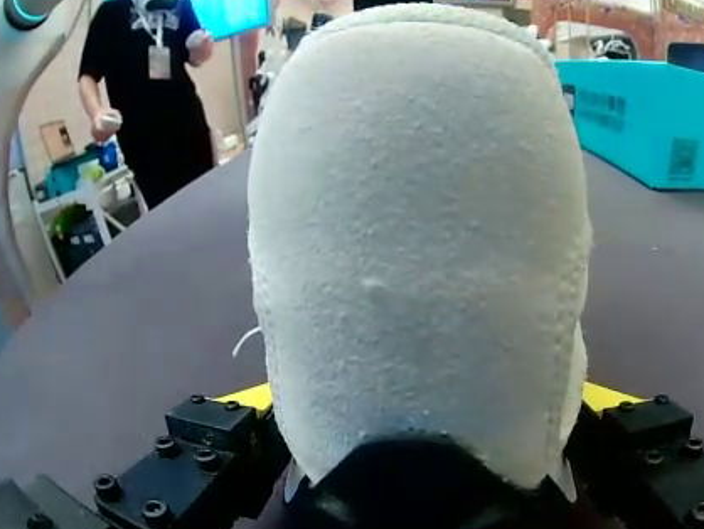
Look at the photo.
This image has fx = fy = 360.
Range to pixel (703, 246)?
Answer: About 6.6 inches
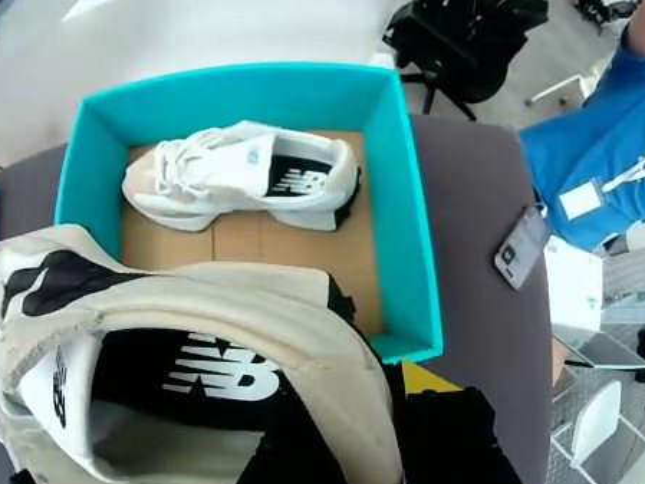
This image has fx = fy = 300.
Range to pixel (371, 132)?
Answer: About 14.8 inches
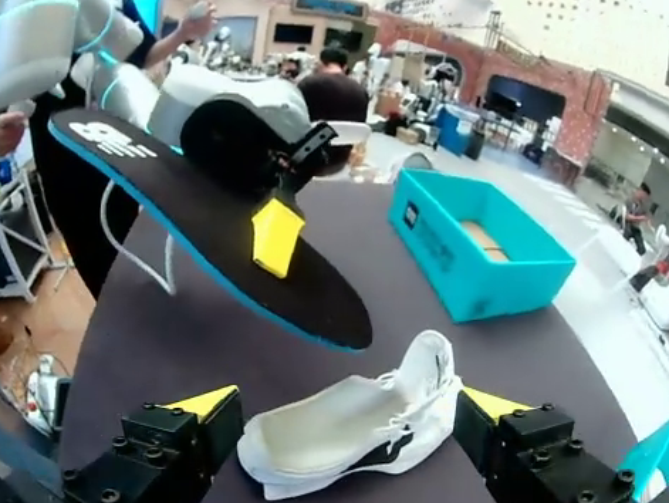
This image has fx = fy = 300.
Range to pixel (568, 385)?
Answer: About 15.4 inches
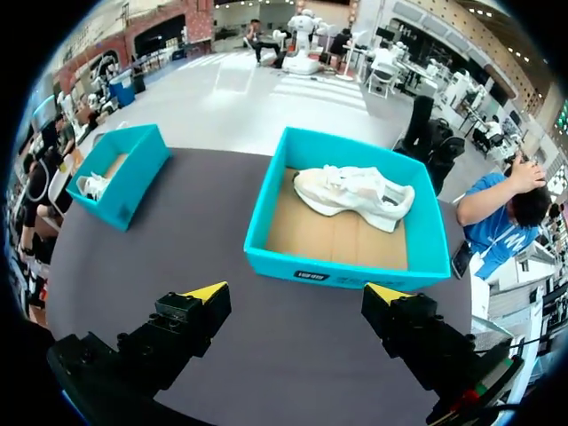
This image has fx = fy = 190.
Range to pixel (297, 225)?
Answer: About 16.8 inches
